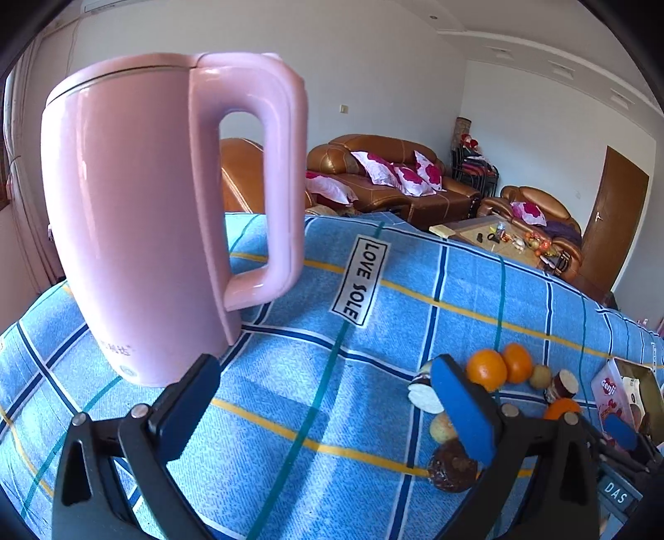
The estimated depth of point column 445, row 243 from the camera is 10 inches.
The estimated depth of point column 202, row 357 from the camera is 4 inches.
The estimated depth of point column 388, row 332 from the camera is 8 inches.
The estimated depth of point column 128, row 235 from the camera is 4 inches.
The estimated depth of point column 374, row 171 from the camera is 76 inches.
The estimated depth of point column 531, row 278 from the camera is 9 inches.
